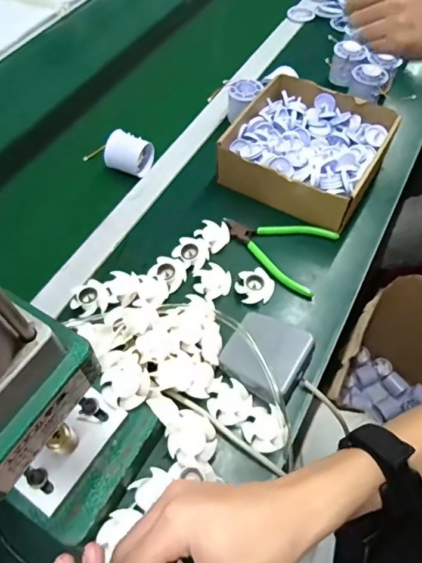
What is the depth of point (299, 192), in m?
0.57
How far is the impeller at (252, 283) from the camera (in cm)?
51.2
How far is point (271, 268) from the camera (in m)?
0.55
